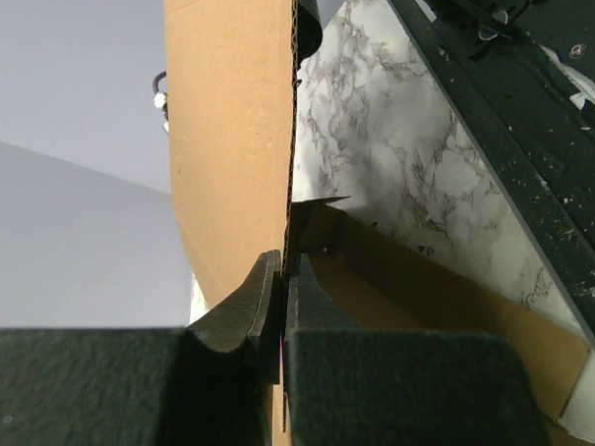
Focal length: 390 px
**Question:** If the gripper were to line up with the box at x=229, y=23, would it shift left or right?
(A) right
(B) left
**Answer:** B

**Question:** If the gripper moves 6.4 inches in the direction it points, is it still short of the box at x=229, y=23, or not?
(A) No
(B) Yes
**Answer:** A

